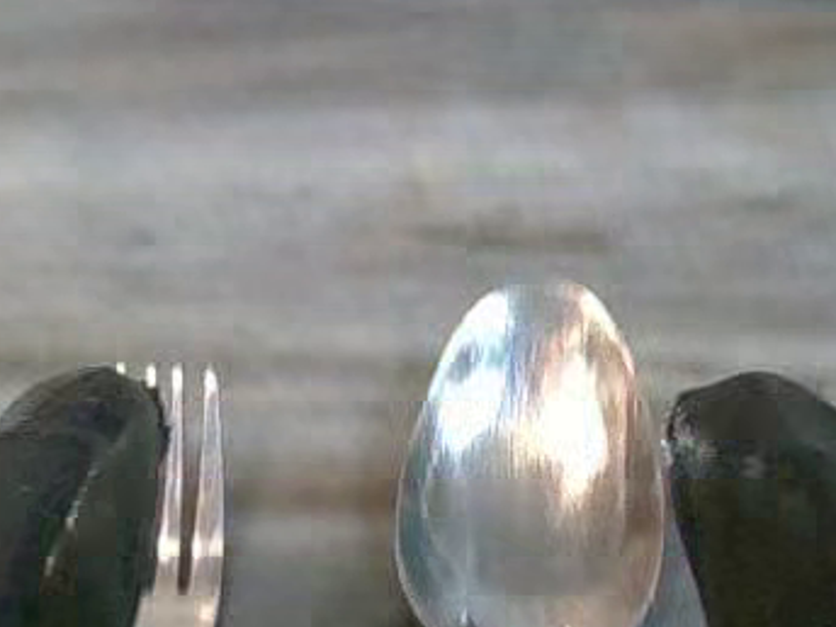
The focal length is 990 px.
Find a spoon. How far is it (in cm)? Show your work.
Pixel: (531, 494)
Endpoints: (416, 613), (645, 613)
Size in pixels = 645 - 416 = 229 px
Actual size ~ 3.2 cm
Depth = focal length * actual size / size in pixels = 990 * 3.2 / 229 = 13.8 cm
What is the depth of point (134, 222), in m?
0.222
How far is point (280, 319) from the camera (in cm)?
19.5
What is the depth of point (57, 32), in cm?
29.7
